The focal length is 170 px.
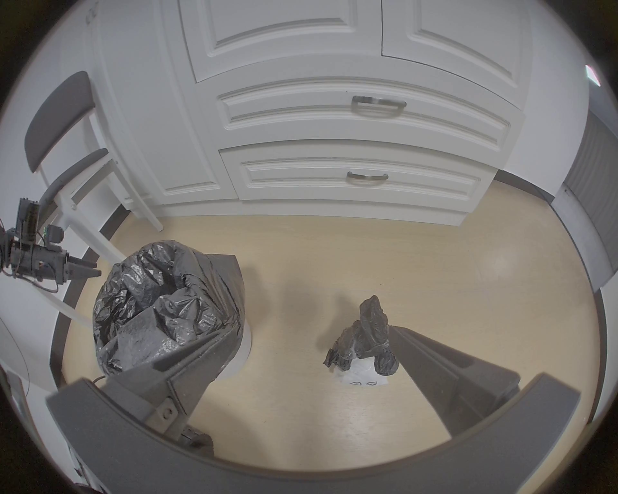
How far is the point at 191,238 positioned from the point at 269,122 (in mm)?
500

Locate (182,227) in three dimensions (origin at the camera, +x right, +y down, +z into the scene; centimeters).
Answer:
(-53.5, -8.7, 60.2)

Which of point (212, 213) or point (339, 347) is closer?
point (339, 347)

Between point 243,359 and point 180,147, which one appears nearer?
point 243,359

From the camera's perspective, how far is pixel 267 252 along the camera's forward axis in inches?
19.36

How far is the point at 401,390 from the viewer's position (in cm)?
25.0

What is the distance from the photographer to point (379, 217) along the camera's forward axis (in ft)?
1.745

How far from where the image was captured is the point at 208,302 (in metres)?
0.158

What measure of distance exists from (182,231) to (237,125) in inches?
19.39

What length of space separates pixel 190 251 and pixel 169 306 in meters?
0.090

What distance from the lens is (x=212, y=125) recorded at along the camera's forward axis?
32.0cm

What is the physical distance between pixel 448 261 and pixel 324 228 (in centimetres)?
40.9

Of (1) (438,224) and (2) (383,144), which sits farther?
(1) (438,224)

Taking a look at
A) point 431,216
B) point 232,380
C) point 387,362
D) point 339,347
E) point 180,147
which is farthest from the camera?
point 431,216

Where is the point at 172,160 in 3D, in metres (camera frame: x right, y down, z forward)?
(-0.441, -0.282, 0.405)

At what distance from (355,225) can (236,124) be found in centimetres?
44.4

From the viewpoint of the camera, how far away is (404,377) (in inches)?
10.48

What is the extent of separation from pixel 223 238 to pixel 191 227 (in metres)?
0.202

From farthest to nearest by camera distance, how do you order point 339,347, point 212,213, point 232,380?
point 212,213, point 232,380, point 339,347

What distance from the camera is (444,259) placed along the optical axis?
0.427 meters

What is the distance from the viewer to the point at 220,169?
0.434m

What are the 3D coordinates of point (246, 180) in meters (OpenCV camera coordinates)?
(-0.188, -0.202, 0.462)
